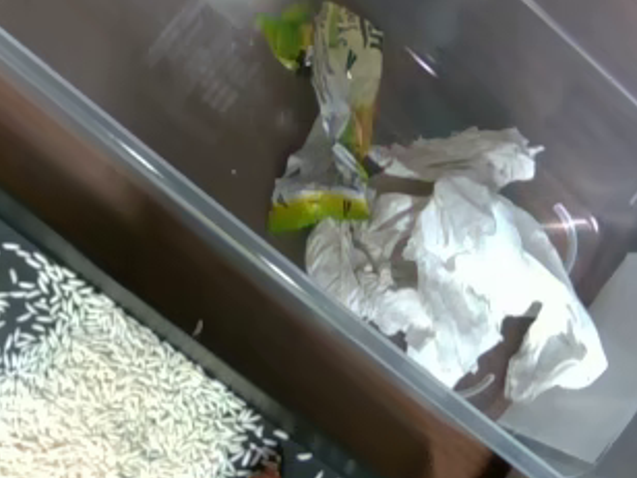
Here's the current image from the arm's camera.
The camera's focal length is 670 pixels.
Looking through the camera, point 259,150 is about 275 mm away.
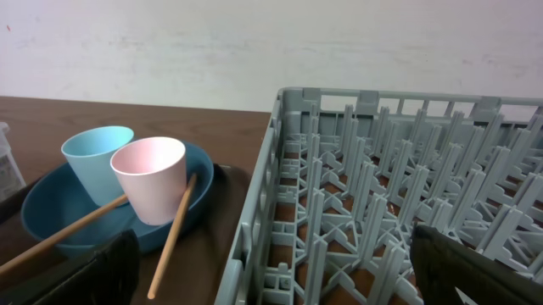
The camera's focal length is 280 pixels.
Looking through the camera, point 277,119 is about 365 mm away.
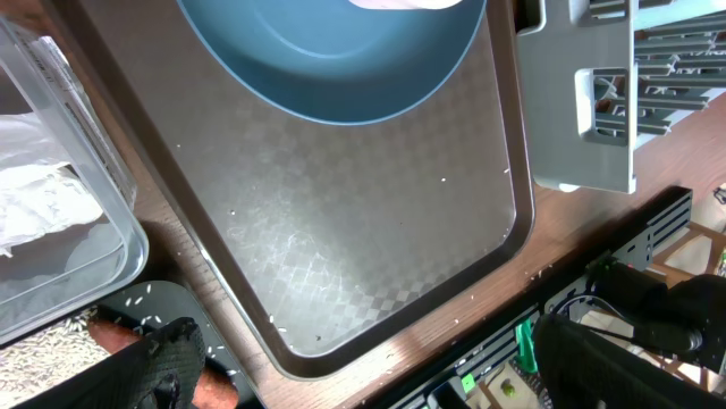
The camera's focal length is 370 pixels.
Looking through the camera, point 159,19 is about 218 mm away.
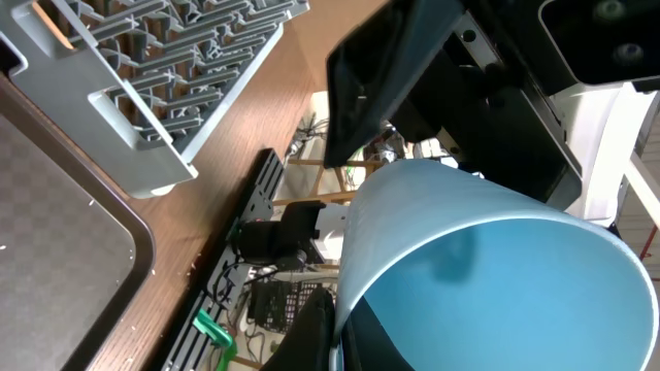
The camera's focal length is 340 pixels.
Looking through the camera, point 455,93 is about 160 mm away.
